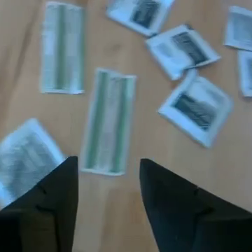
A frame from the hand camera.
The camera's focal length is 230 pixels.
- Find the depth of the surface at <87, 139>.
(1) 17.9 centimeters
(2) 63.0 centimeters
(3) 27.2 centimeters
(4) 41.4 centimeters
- 1
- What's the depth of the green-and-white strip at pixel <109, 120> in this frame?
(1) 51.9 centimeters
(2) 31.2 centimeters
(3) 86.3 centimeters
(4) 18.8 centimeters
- 4
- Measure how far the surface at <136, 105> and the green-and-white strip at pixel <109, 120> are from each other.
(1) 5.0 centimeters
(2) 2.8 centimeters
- 2
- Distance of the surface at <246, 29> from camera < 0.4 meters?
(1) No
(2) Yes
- 2
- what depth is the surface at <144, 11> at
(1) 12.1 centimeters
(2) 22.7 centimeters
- 2
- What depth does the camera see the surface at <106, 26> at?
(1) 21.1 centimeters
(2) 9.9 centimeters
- 1
